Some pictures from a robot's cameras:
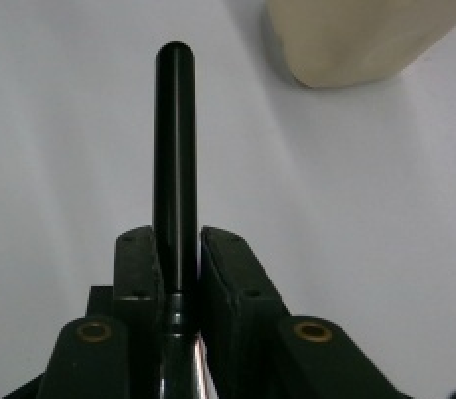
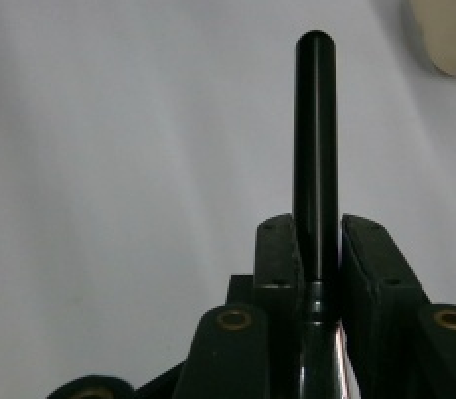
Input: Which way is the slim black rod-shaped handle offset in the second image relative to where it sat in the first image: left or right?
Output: right
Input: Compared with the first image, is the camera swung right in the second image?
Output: no
